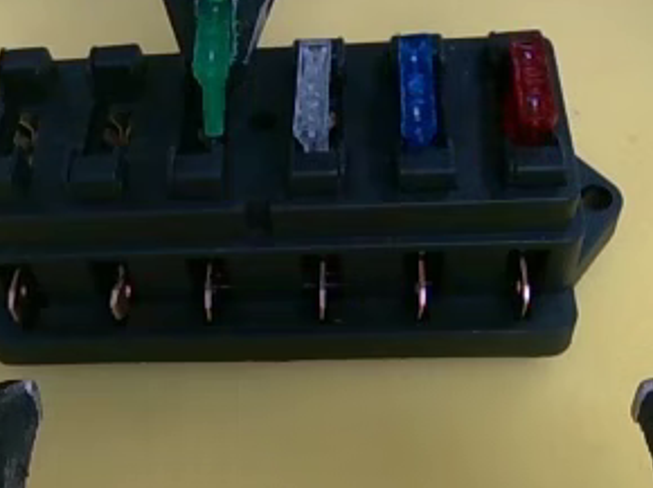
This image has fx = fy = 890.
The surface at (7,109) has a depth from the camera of 138 mm.
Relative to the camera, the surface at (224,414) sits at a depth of 138 mm.
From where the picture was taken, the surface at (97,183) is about 126 mm away.
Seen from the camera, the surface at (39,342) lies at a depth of 139 mm.
